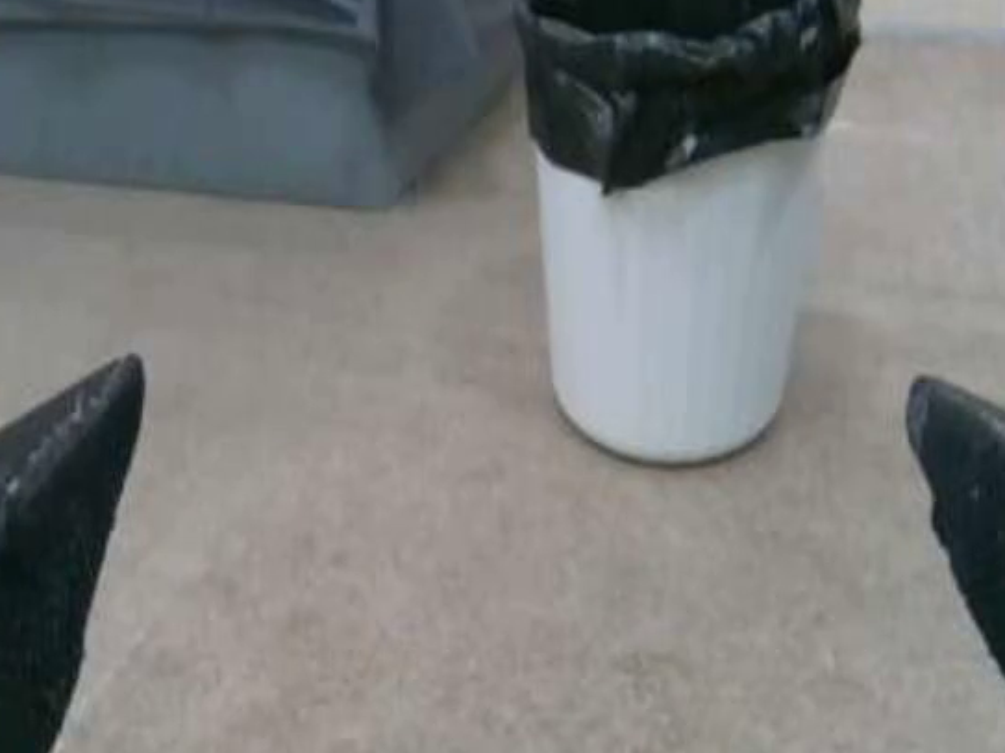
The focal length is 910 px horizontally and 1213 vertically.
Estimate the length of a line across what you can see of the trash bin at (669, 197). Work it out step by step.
Real size ≈ 19.5 cm
Edges: (542, 210), (816, 184)
Size in pixels = √((816 − 542)² + (210 − 184)²) = 275 px
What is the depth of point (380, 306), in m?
0.942
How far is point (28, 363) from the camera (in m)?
0.911
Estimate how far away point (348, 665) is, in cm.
58.5
